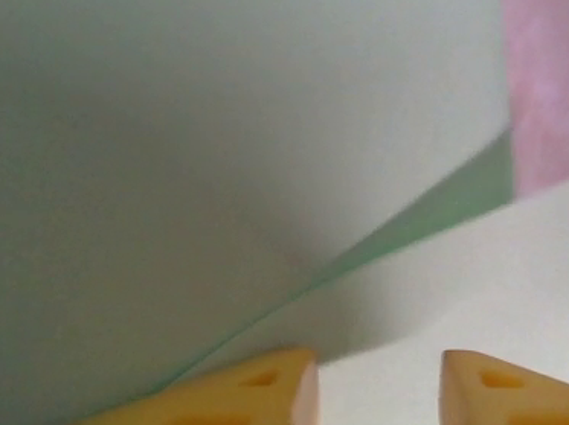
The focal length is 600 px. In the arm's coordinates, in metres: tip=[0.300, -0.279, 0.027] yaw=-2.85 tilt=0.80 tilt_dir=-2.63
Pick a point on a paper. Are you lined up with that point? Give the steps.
Paper: at (202, 19)
Where the gripper would land if it went straight down: (331, 348)
Offset right in the picture ~ -0.020 m
Offset up in the picture ~ 0.055 m
Picture right, in the arm's axes = (cos(yaw), sin(yaw)) = (cos(-2.85), sin(-2.85)) = (-0.958, -0.287)
Picture up, in the arm's axes = (-sin(yaw), cos(yaw)) = (0.287, -0.958)
Move = offset right * picture right + offset up * picture up = -0.020 * (-0.958, -0.287) + 0.055 * (0.287, -0.958) = (0.035, -0.047) m
Target = tip + move = (0.300, -0.279) + (0.035, -0.047) = (0.335, -0.326) m
Distance to move = sqrt(0.035**2 + (-0.047)**2) = 0.059 m
Lined up (within 0.02 m)? 0.059 >= 0.02, so no
